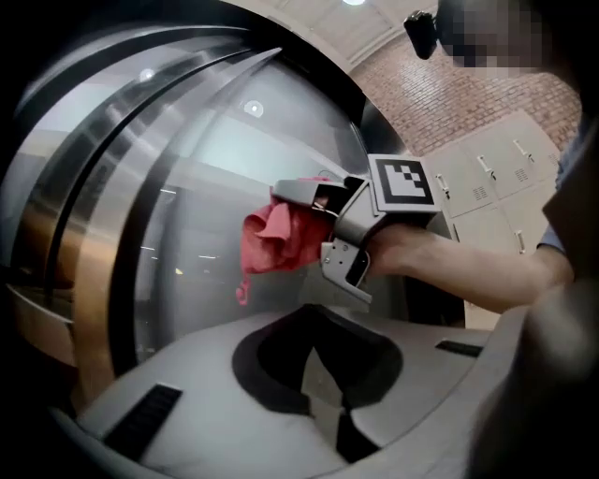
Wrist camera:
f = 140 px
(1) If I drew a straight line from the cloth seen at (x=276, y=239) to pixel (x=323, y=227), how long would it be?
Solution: roughly 56 mm
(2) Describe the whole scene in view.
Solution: A person's arm reaches in with a metal gripper device that has a black-and-white square marker on it, holding a reddish-pink cloth against a shiny glass or metal surface. Pale lockers and a brick wall are in the background. Part of a grey and black gripper fills the bottom of the view.
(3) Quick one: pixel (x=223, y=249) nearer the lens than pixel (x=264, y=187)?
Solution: yes
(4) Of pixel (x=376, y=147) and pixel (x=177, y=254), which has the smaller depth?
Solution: pixel (x=177, y=254)
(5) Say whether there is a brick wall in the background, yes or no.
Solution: Yes, there is a brick wall in the background.
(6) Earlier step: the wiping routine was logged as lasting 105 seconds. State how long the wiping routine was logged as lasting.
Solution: It was logged as lasting 105 seconds.
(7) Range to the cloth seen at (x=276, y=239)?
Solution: roughly 147 mm
